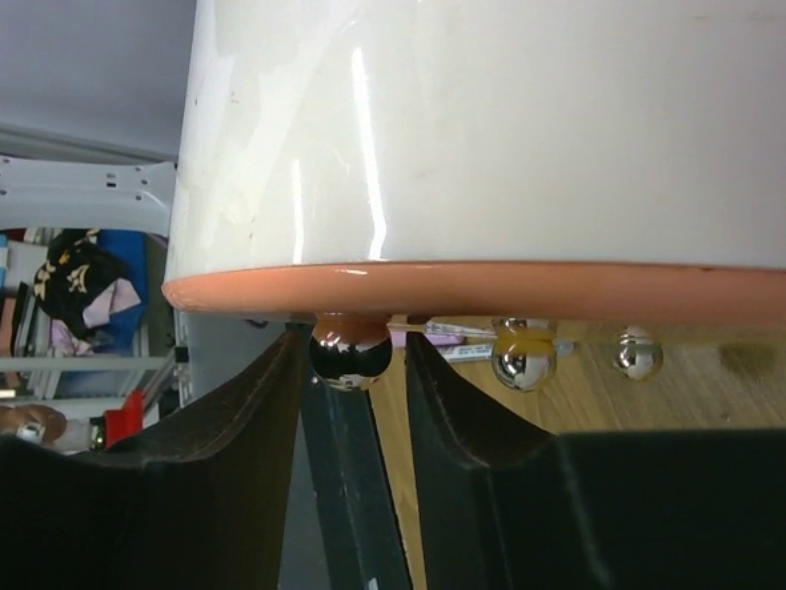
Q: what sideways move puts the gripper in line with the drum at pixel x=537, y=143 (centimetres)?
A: 2.9 cm to the right.
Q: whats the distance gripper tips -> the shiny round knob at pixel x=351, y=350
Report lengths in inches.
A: 0.4 in.
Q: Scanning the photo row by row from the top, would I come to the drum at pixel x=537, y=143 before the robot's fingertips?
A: Yes.
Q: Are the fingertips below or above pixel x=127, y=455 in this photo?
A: Above.
